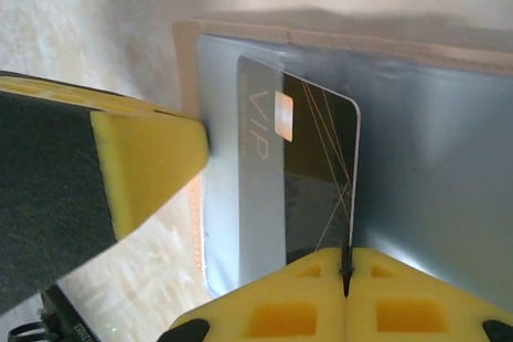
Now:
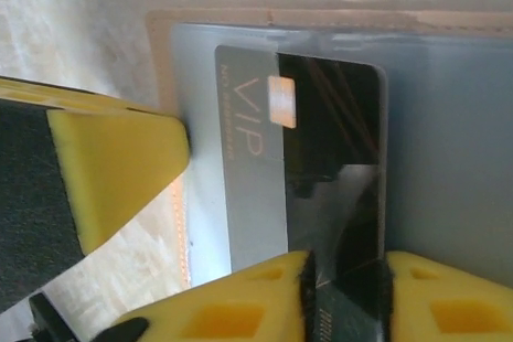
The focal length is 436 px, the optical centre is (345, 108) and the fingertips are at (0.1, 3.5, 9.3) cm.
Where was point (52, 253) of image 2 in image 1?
[90, 237]
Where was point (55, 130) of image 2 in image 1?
[97, 129]
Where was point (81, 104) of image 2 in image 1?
[115, 106]
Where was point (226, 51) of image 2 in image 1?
[246, 62]
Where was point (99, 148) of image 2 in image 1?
[135, 149]
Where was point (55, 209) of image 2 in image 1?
[94, 198]
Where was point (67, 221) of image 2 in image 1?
[104, 210]
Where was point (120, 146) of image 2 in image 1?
[152, 147]
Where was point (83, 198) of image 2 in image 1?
[118, 190]
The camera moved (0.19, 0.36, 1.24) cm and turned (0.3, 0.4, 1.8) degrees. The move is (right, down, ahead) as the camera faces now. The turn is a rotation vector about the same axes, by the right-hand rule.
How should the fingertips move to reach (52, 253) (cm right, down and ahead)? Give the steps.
Match in image 1: (90, 237)
Lens distortion: small
With the camera's turn undone = (90, 237) rotated by (-0.3, -0.4, -1.8) degrees = (90, 248)
Parallax in x = 90 - 52 = 38 px
Pixels from centre = 90 - 345 = -255 px
Depth = (focal length * move right - pixels from centre * move ahead) / parallax = (436 * 0.19 - (-255) * 1.24) / 38 = (82.84 - (-316.2)) / 38 = 399.04 / 38 = 10.5 cm
Right of the camera = (x - centre x) * depth / focal length = (52 - 345) * 10.5 / 436 = -7.1 cm
Down from the camera = (y - centre y) * depth / focal length = (253 - 108) * 10.5 / 436 = 3.5 cm
Offset = (right, down, depth) - fingertips = (-7.1, 3.5, 10.5) - (0.1, 3.5, 9.3) = (-7.2, 0.0, 1.2) cm
Is that point where the fingertips would close? no
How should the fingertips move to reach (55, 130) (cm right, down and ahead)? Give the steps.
Match in image 1: (97, 129)
Lens distortion: small
With the camera's turn undone = (97, 129) rotated by (-0.3, -0.4, -1.8) degrees = (94, 139)
Parallax in x = 94 - 55 = 39 px
Pixels from centre = 94 - 345 = -251 px
Depth = (focal length * move right - pixels from centre * move ahead) / parallax = (436 * 0.19 - (-251) * 1.24) / 39 = (82.84 - (-311.24)) / 39 = 394.08 / 39 = 10.1 cm
Right of the camera = (x - centre x) * depth / focal length = (55 - 345) * 10.1 / 436 = -6.7 cm
Down from the camera = (y - centre y) * depth / focal length = (130 - 108) * 10.1 / 436 = 0.5 cm
Offset = (right, down, depth) - fingertips = (-6.7, 0.5, 10.1) - (0.1, 3.5, 9.3) = (-6.8, -3.0, 0.8) cm
Is that point where the fingertips would close? no
